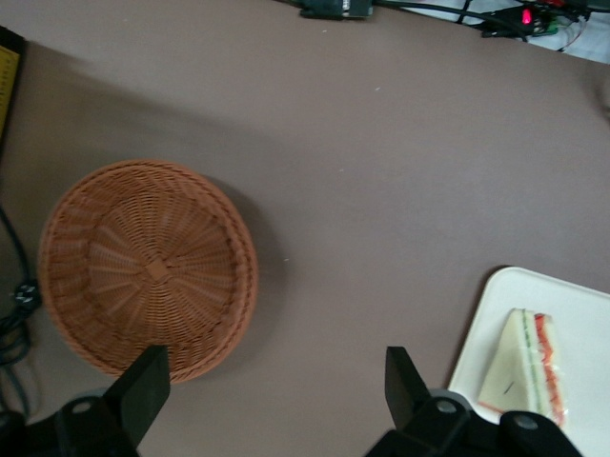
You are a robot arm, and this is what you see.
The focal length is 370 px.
Measured from the camera, the surface at (48, 210) is 0.532 m away.
The surface at (383, 60) sits 0.475 m from the camera.
Along the camera's viewing axis, the surface at (229, 168) is 0.503 m out.
Between the surface at (428, 383) and the surface at (96, 423), the one more in the foreground is the surface at (96, 423).
Measured from the camera, the surface at (355, 188) is 0.492 m away.
Between the surface at (96, 423) and the surface at (382, 379), the distance is 0.469 m.
The surface at (382, 379) appears at a camera distance of 0.511 m.
The surface at (383, 60) and the surface at (355, 188) are 0.169 m apart.
